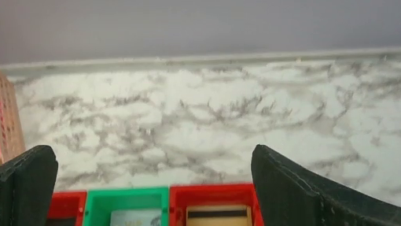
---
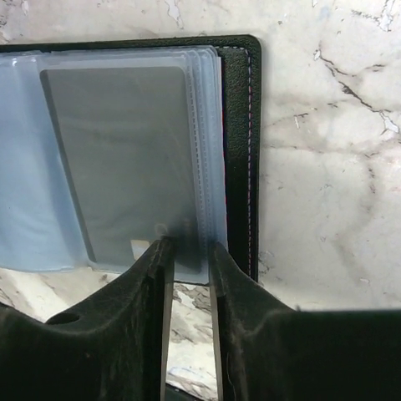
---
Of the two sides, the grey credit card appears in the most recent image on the left.
